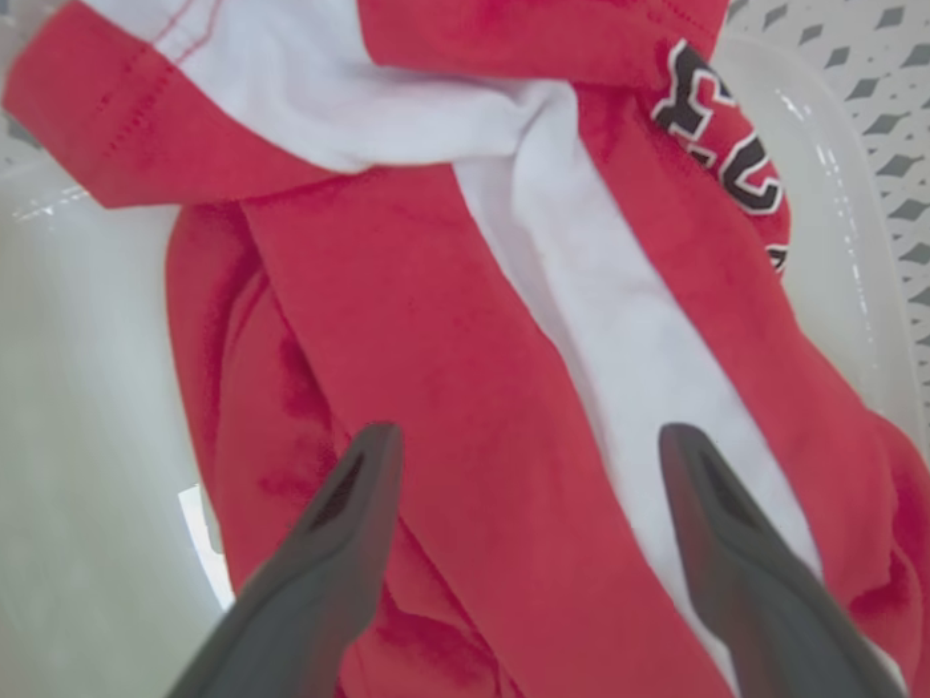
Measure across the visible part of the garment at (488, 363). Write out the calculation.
Real size ≈ 12.4 cm
Edges: (211, 497), (785, 221)
Size in the image = √((785 - 211)² + (497 - 221)²) = 637 px
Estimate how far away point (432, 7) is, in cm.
10.4
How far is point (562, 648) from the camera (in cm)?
11.8
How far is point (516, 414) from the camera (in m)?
0.120
